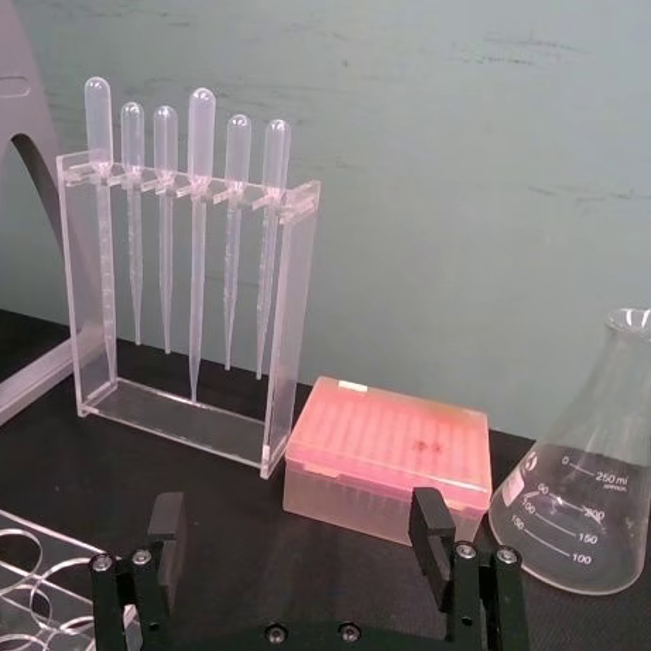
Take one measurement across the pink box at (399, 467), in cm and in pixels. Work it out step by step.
Actual size ≈ 11.5 cm
Edges: (288, 443), (491, 488)
Size in the image = sqrt((491 - 288)^2 + (488 - 443)^2) = 208 px
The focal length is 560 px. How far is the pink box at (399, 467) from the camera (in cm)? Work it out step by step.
Depth = focal length * actual size / size in the image = 560 * 11.5 / 208 = 31.0 cm
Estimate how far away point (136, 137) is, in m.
0.330
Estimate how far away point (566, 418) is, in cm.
30.3
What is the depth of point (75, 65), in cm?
75.0
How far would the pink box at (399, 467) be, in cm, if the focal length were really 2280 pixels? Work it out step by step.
Depth = focal length * actual size / size in the image = 2280 * 11.5 / 208 = 126.1 cm
